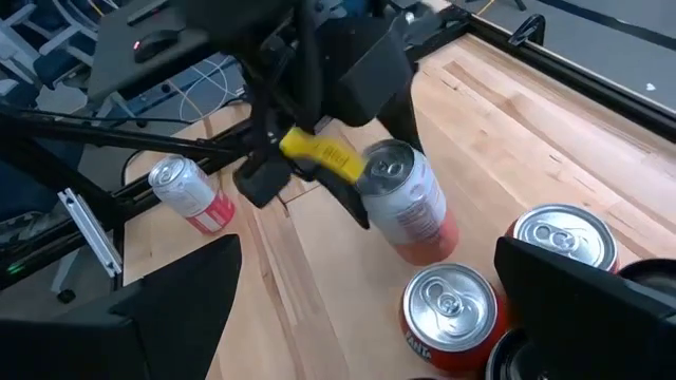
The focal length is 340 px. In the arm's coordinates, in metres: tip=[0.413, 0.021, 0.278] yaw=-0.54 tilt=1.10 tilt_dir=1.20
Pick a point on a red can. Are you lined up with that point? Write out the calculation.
Red can: pixel (454, 311)
Spot straight below the gripper: (430, 351)
Gap right in the picture ≈ 0.018 m
Gap up in the picture ≈ 0.021 m
Picture right, in the arm's axes = (cos(yaw), sin(yaw)) = (cos(-0.54), sin(-0.54)) = (0.858, -0.514)
Picture up, in the arm's axes = (-sin(yaw), cos(yaw)) = (0.514, 0.858)
Move = gap right × picture right + gap up × picture up = 0.018 × (0.858, -0.514) + 0.021 × (0.514, 0.858) = (0.026, 0.009) m
Target = tip + move = (0.413, 0.021) + (0.026, 0.009) = (0.439, 0.030) m
Length of the move = √(0.026² + 0.009²) = 0.028 m
Lined up (within 0.02 m)? 0.028 ≥ 0.02, so no
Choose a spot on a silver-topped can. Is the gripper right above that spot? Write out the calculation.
Silver-topped can: pixel (560, 227)
Spot straight below the gripper: (430, 351)
Gap right in the picture ≈ 0.092 m
Gap up in the picture ≈ 0.064 m
Picture right, in the arm's axes = (cos(yaw), sin(yaw)) = (cos(-0.54), sin(-0.54)) = (0.858, -0.514)
Picture up, in the arm's axes = (-sin(yaw), cos(yaw)) = (0.514, 0.858)
Move = gap right × picture right + gap up × picture up = 0.092 × (0.858, -0.514) + 0.064 × (0.514, 0.858) = (0.112, 0.008) m
Target = tip + move = (0.413, 0.021) + (0.112, 0.008) = (0.525, 0.029) m
Length of the move = √(0.112² + 0.008²) = 0.112 m
Lined up (within 0.02 m)? 0.112 ≥ 0.02, so no
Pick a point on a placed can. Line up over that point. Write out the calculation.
Placed can: pixel (176, 178)
Spot straight below the gripper: (430, 351)
Gap right in the picture ≈ -0.290 m
Gap up in the picture ≈ 0.242 m
Picture right, in the arm's axes = (cos(yaw), sin(yaw)) = (cos(-0.54), sin(-0.54)) = (0.858, -0.514)
Picture up, in the arm's axes = (-sin(yaw), cos(yaw)) = (0.514, 0.858)
Move = gap right × picture right + gap up × picture up = -0.290 × (0.858, -0.514) + 0.242 × (0.514, 0.858) = (-0.124, 0.357) m
Target = tip + move = (0.413, 0.021) + (-0.124, 0.357) = (0.289, 0.378) m
Length of the move = √((-0.124)² + 0.357²) = 0.378 m
Lined up already (within 0.02 m)? 0.378 ≥ 0.02, so no
